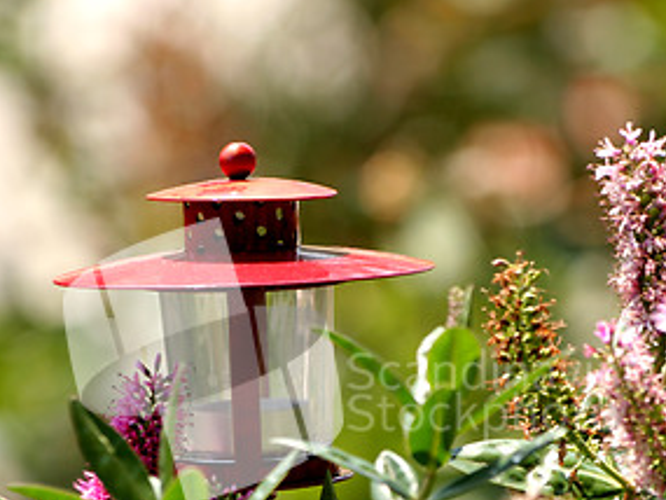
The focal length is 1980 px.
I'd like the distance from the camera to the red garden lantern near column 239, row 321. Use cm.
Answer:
about 69.6 cm
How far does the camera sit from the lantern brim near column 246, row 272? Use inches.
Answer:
about 26.3 in
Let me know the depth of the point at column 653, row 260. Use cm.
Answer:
about 60.6 cm
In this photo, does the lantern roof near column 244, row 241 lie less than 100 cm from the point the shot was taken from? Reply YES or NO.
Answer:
YES
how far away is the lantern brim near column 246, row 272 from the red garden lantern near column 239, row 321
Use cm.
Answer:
about 3.1 cm
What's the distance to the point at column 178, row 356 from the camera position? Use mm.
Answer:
about 712 mm
